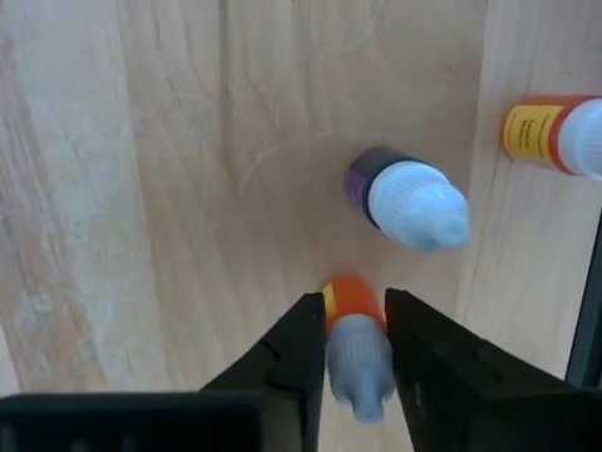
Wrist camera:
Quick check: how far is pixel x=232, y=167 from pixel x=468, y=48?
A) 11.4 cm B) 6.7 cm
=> B
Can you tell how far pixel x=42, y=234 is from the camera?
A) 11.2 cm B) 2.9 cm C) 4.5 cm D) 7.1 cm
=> A
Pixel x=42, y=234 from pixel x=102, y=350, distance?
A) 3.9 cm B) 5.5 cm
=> A
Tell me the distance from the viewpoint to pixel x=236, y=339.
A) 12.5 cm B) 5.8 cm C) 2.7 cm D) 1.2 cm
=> A
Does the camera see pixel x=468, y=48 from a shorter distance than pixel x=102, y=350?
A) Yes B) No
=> A
